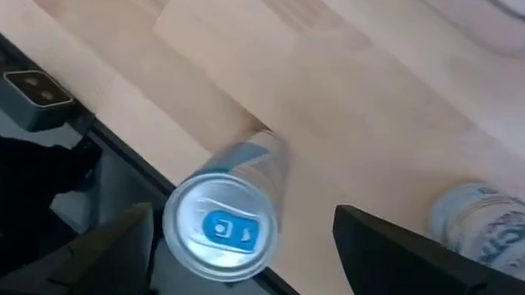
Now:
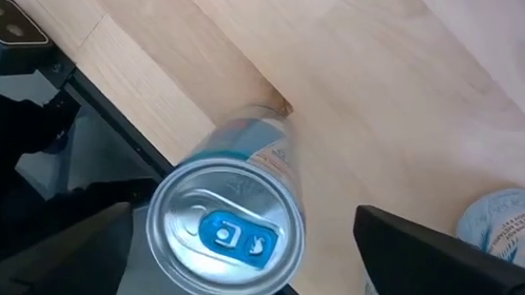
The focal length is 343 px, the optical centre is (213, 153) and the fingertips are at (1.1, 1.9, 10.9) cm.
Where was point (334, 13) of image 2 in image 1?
[296, 52]
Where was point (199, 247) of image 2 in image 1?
[204, 240]
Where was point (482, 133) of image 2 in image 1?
[438, 140]
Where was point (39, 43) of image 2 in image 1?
[66, 102]
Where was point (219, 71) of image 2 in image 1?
[209, 108]
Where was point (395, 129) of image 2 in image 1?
[363, 141]
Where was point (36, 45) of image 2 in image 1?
[63, 104]
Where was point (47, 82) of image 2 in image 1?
[74, 131]
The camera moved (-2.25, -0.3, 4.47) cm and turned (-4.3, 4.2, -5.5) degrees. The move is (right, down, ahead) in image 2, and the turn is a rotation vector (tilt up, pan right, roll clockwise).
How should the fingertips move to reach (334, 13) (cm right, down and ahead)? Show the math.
In image 1: (296, 52)
Lens distortion: small
Corrected for the turn = (296, 52) rotated by (4.3, -4.2, 5.5) degrees = (282, 33)
Disparity in x = 282 − 334 = -52 px
Pixels from centre = 282 − 213 = 69 px
Depth = (focal length × move right − pixels from centre × move ahead) ÷ disparity = (343 × (-2.25) − 69 × 4.47) ÷ (-52) = (-771.75 − 308.43) ÷ (-52) = -1080.18 ÷ (-52) = 20.8 cm
Right of the camera = (x − centre x) × depth ÷ focal length = (334 − 213) × 20.8 ÷ 343 = 7.3 cm
Down from the camera = (y − centre y) × depth ÷ focal length = (13 − 153) × 20.8 ÷ 343 = -8.5 cm
From the fingertips = (right, down, depth) − fingertips = (7.3, -8.5, 20.8) − (1.1, 1.9, 10.9) = (6.2, -10.4, 9.9) cm
Between the fingers? no
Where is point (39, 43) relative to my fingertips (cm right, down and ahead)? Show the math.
In image 1: (66, 102)
Lens distortion: small
Corrected for the turn = (66, 102) rotated by (4.3, -4.2, 5.5) degrees = (40, 57)
Disparity in y = 57 − 43 = 14 px
Pixels from centre = 57 − 153 = -96 px
Depth = (focal length × move down − pixels from centre × move ahead) ÷ disparity = (343 × (-0.3) − (-96) × 4.47) ÷ 14 = (-102.9 − (-429.12)) ÷ 14 = 326.22 ÷ 14 = 23.3 cm
Right of the camera ≈ -11.9 cm
Down from the camera ≈ -7.6 cm
From the fingertips = (right, down, depth) − fingertips = (-11.9, -7.6, 23.3) − (1.1, 1.9, 10.9) = (-13.0, -9.5, 12.4) cm
Between the fingers? no
